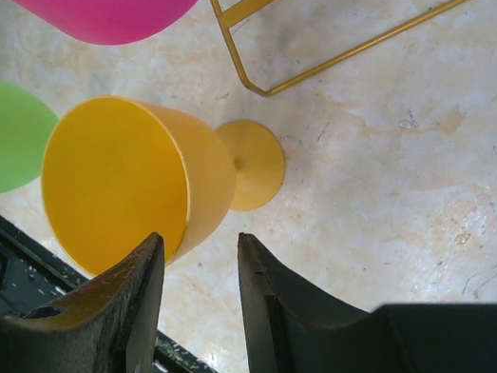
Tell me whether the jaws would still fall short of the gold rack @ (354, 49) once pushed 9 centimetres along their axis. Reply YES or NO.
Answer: YES
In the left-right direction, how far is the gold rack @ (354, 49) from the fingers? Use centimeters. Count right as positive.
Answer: 10.7
